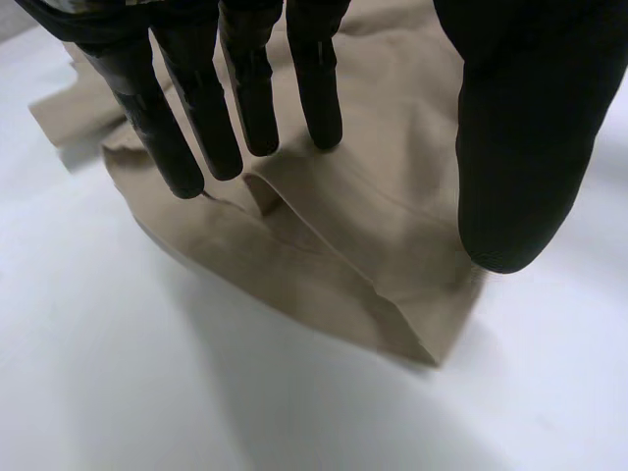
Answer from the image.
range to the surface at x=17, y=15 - 61.3 cm
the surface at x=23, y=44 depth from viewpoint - 57.9 cm
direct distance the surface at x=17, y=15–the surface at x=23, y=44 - 8.0 cm
